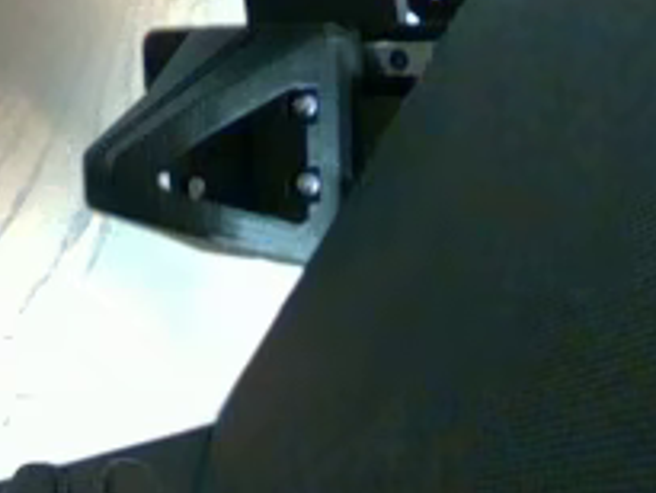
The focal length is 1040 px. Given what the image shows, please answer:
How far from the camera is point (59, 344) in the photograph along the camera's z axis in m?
0.391

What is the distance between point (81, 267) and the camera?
1.409ft

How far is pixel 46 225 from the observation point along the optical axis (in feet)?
1.348

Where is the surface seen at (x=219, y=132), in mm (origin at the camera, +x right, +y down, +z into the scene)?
(-29, -30, 278)

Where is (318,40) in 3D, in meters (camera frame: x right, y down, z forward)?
(-0.003, -0.054, 0.276)

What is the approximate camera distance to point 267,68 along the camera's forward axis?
0.268 m

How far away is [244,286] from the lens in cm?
64.7

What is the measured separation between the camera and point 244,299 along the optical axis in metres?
0.640

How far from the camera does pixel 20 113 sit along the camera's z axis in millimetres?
417

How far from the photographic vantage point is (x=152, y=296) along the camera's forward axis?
498 mm

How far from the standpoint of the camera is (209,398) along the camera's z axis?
53.3 cm
